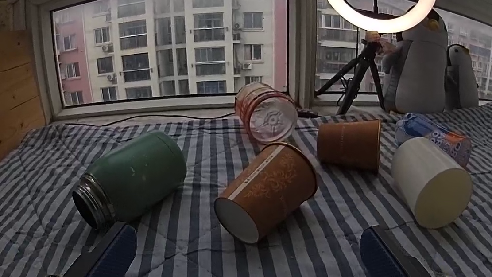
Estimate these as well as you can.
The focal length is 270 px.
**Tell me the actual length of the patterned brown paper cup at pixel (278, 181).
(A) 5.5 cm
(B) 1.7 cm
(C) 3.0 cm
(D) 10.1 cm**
D

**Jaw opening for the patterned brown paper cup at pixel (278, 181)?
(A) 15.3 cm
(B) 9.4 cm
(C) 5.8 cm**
C

